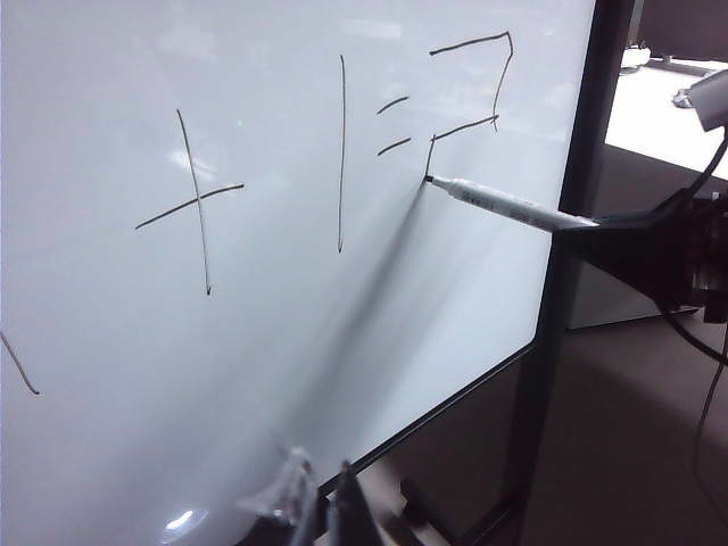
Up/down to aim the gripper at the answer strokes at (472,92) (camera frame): Up
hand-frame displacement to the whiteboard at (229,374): 8.8 centimeters to the left, 14.5 centimeters down, 20.1 centimeters forward
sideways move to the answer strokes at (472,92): 7.9 centimeters to the right
